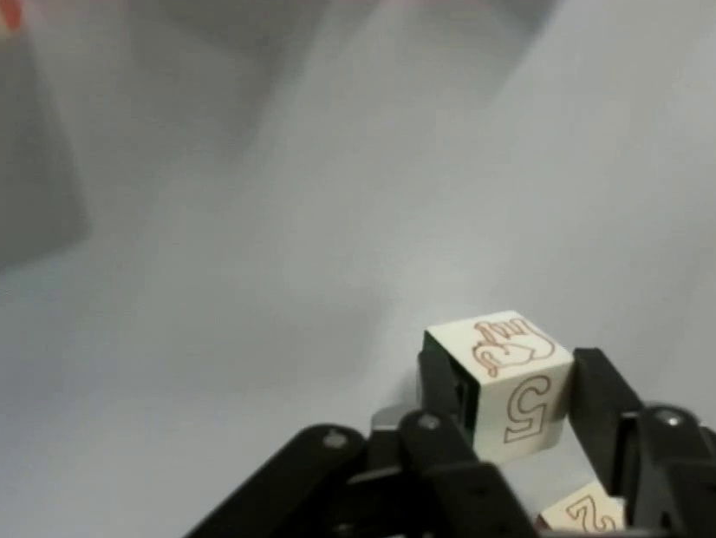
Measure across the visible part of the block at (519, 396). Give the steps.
Physical span ≈ 3.9 cm
Opposite edges: (481, 316), (544, 448)
Apparent span = √((544 − 481)² + (448 − 316)²) = 146 px
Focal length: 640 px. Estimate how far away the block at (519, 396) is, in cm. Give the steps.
Distance = focal length × physical span / apparent span = 640 × 3.9 / 146 = 17.1 cm
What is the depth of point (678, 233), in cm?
21.6
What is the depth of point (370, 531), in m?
0.121
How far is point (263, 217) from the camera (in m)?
0.160
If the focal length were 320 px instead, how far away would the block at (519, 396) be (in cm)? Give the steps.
Distance = focal length × physical span / apparent span = 320 × 3.9 / 146 = 8.5 cm
